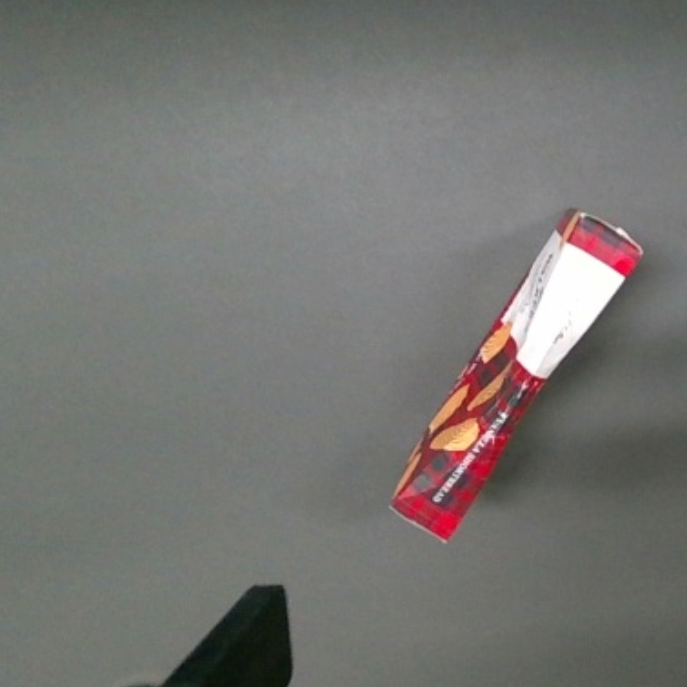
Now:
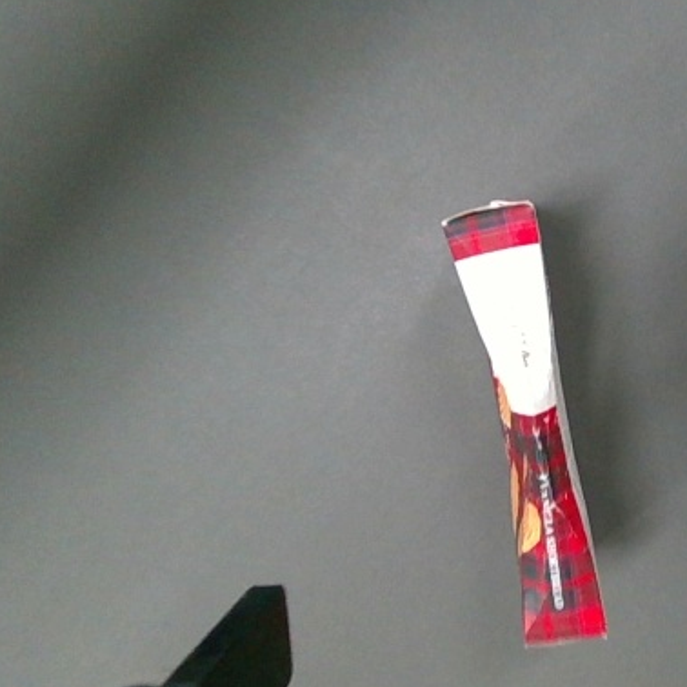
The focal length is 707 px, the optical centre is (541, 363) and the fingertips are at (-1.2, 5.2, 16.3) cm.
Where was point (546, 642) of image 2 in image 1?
[404, 515]
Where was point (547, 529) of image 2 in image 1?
[475, 448]
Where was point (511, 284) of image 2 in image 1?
[589, 285]
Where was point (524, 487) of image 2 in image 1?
[474, 408]
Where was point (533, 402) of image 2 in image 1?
[538, 366]
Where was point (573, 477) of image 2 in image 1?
[512, 429]
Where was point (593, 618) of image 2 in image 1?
[447, 524]
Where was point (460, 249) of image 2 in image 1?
[578, 239]
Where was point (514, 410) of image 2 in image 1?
[519, 361]
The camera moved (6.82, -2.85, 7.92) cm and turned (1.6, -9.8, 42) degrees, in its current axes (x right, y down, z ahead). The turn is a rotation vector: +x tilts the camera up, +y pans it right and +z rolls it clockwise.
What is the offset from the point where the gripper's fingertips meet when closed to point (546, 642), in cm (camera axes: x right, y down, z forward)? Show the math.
Match in image 1: (404, 515)
Lens distortion: small
Corrected for the turn = (404, 515) rotated by (-1.6, 9.8, -42) degrees = (659, 544)
Disparity in x = 659 - 546 = 113 px
Pixels from centre = 659 - 541 = 118 px
Depth = (focal length · move right - pixels from centre · move ahead) / disparity = (707 · 6.82 - 118 · 7.92) / 113 = (4821.74 - 934.56) / 113 = 3887.18 / 113 = 34.4 cm
Right of the camera = (x - centre x) · depth / focal length = (546 - 541) · 34.4 / 707 = 0.2 cm
Down from the camera = (y - centre y) · depth / focal length = (642 - 363) · 34.4 / 707 = 13.6 cm
From the fingertips = (right, down, depth) - fingertips = (0.2, 13.6, 34.4) - (-1.2, 5.2, 16.3) = (1.4, 8.4, 18.1) cm
Would closing now pinch that exact spot? no
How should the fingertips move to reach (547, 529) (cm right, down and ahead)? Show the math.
Match in image 1: (475, 448)
Lens distortion: small
Corrected for the turn = (475, 448) rotated by (-1.6, 9.8, -42) degrees = (667, 447)
Disparity in x = 667 - 547 = 120 px
Pixels from centre = 667 - 541 = 126 px
Depth = (focal length · move right - pixels from centre · move ahead) / disparity = (707 · 6.82 - 126 · 7.92) / 120 = (4821.74 - 997.92) / 120 = 3823.82 / 120 = 31.9 cm
Right of the camera = (x - centre x) · depth / focal length = (547 - 541) · 31.9 / 707 = 0.3 cm
Down from the camera = (y - centre y) · depth / focal length = (529 - 363) · 31.9 / 707 = 7.5 cm
From the fingertips = (right, down, depth) - fingertips = (0.3, 7.5, 31.9) - (-1.2, 5.2, 16.3) = (1.5, 2.3, 15.6) cm
Would closing now pinch that exact spot? no
